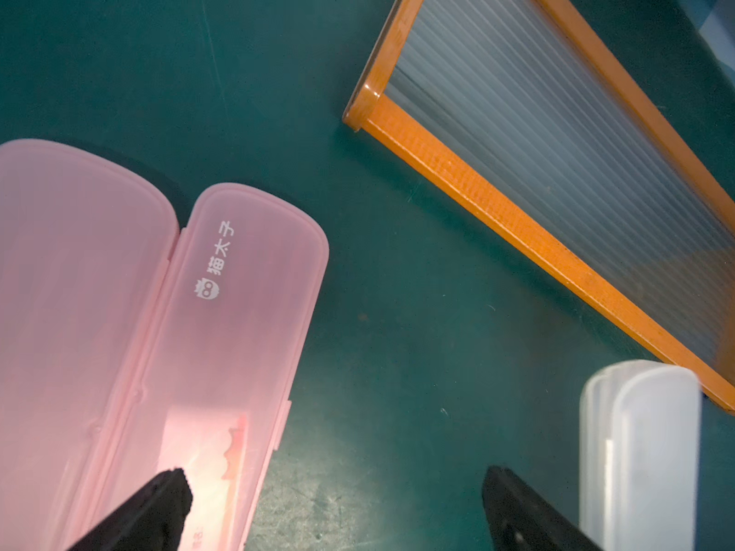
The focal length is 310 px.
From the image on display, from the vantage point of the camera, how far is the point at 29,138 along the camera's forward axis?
131 millimetres

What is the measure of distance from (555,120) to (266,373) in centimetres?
27.6

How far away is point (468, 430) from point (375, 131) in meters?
0.197

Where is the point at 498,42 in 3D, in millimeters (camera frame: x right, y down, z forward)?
(92, -154, 245)

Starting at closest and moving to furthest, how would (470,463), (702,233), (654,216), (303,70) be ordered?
(303,70) → (470,463) → (654,216) → (702,233)

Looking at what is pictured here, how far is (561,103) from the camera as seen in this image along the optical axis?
0.270 meters

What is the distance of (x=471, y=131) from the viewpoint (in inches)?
8.95

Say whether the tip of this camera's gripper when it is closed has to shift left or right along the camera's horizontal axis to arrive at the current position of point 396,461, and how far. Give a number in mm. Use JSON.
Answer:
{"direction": "right", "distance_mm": 28}

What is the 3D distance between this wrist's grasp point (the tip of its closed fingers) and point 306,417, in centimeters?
8.9

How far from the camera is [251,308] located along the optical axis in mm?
154

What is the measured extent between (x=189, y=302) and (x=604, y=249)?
1.041 ft

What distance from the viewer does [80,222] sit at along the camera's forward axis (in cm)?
13.1

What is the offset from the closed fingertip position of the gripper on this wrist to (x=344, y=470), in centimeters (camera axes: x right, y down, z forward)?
(-0.5, 5.4, 8.9)

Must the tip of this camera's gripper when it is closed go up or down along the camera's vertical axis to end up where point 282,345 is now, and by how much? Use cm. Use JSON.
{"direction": "up", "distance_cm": 2.2}

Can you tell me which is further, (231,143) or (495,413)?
(495,413)

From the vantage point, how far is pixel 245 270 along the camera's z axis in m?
0.154

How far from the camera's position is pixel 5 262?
0.395 ft

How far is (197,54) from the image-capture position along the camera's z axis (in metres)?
0.166

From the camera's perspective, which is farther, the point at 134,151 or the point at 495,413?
the point at 495,413

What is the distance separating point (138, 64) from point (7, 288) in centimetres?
11.7

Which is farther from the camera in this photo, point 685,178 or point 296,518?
point 685,178

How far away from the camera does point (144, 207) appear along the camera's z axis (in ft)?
0.464

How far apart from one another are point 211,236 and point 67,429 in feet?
0.341

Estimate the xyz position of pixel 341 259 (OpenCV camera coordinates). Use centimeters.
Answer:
(-1.7, -0.8, 19.1)

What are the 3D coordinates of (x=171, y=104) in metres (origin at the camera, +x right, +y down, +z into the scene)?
(-0.103, -0.083, 0.158)

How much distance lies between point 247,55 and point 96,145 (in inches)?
3.61

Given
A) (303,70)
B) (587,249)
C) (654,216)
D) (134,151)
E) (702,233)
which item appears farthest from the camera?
(702,233)
